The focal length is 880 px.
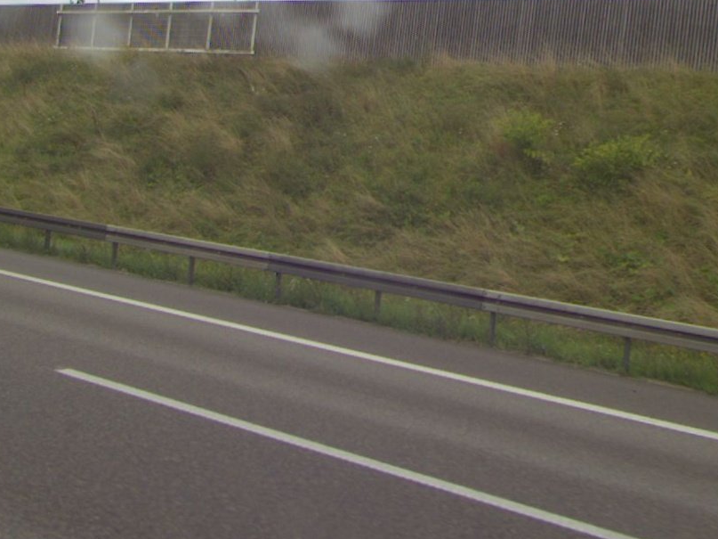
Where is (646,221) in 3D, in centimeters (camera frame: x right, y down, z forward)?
(578, -95, 1772)

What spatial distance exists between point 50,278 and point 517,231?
31.1 ft

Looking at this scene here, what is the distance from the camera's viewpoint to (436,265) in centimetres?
1804

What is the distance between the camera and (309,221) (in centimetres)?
2046

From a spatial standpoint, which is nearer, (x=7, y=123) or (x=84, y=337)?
(x=84, y=337)

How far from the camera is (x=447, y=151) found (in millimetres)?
21432

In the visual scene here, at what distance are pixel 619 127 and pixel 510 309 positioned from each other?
9.21 meters

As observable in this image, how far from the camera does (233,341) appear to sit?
977 cm

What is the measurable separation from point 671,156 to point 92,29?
24.8 m

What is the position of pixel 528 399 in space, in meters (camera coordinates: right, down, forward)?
(1.68, 1.23, 8.79)

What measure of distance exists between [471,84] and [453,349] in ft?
46.8

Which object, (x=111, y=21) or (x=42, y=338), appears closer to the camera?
(x=42, y=338)

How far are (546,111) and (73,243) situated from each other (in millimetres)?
11774

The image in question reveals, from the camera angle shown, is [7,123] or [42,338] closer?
[42,338]

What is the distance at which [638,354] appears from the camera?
12.6 meters

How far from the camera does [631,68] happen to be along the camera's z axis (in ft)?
75.6

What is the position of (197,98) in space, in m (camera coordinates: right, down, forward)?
(-5.09, -5.17, 27.29)

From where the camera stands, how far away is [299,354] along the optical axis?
31.6ft

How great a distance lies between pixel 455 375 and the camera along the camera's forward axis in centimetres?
960

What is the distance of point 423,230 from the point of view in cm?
1922

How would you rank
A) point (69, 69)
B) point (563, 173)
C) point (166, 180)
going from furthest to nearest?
point (69, 69) → point (166, 180) → point (563, 173)

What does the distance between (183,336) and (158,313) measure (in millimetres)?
1817

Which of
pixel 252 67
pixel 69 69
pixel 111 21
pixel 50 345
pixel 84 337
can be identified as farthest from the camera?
pixel 111 21
